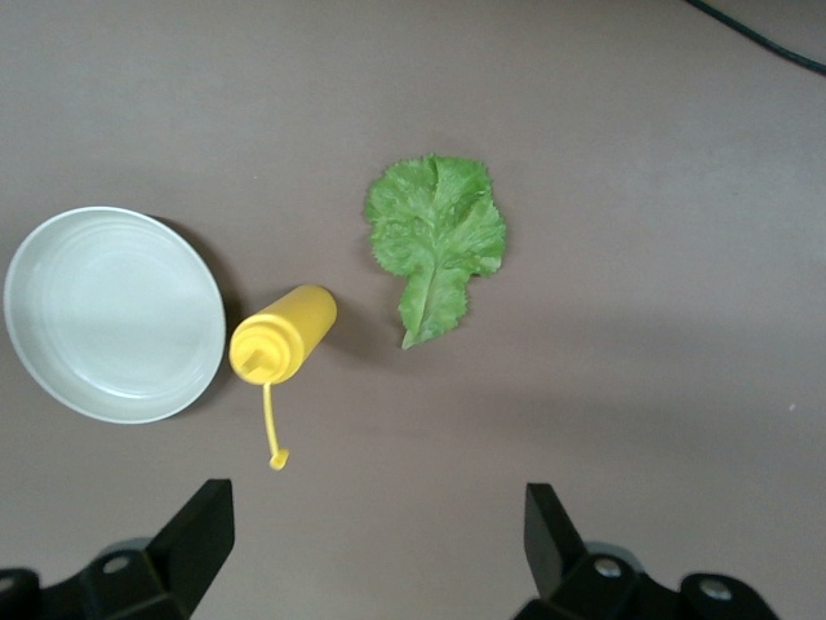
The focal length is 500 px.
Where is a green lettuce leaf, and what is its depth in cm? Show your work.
Pixel: (436, 239)
Endpoints: (413, 159), (463, 316)
Span in the image = sqrt((463 - 413)^2 + (316 - 159)^2) = 165 px
Actual span: about 14.0 cm
Distance = focal length * actual span / span in the image = 500 * 14.0 / 165 = 42.4 cm
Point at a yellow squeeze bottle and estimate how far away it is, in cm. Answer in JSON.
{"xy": [284, 333], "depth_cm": 31.6}
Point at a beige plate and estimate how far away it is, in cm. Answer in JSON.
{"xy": [114, 314], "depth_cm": 45.6}
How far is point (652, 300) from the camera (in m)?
0.441
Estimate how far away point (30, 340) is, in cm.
45.0
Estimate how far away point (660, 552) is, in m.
0.493
